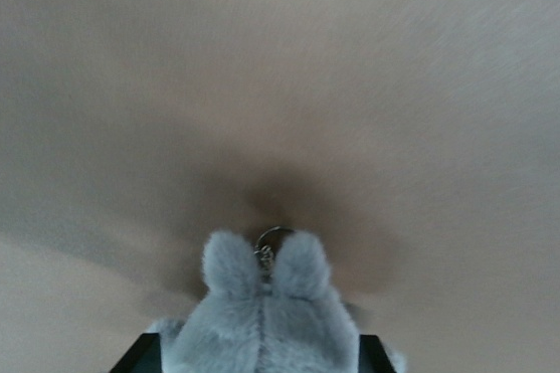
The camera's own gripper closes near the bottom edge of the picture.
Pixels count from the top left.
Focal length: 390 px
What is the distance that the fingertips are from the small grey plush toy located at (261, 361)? About 0.9 inches.
